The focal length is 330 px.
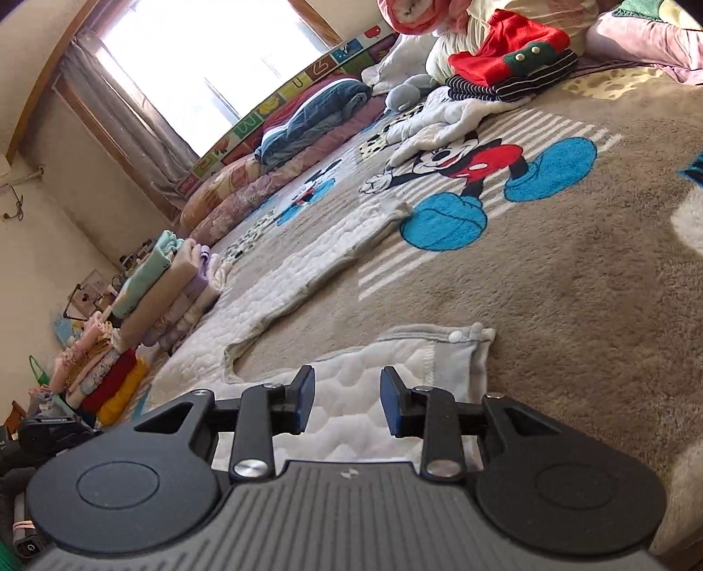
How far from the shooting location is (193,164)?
1675mm

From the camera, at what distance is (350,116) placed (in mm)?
1175

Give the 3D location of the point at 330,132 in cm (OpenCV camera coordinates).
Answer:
(-6.7, -66.1, 120.5)

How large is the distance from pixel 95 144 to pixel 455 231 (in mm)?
2458

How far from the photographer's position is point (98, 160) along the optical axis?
1.643 metres

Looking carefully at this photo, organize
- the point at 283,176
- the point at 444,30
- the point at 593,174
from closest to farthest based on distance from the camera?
the point at 593,174, the point at 444,30, the point at 283,176

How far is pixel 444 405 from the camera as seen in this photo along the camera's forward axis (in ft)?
0.276

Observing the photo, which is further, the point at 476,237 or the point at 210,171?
the point at 210,171

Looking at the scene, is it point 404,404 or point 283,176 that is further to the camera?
point 283,176

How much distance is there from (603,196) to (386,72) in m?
1.220

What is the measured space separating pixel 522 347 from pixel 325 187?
0.673 meters

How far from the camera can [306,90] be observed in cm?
145.8

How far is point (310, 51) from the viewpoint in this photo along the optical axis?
144.6 centimetres

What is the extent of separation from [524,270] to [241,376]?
28.3 centimetres

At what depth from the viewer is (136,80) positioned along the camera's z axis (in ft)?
4.496

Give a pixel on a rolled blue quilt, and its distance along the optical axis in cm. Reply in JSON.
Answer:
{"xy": [317, 114], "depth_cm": 119.7}

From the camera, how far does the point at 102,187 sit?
176.1cm

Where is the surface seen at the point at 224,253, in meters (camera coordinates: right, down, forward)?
(-0.438, -0.155, 1.107)

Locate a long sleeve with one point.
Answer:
[334, 251]
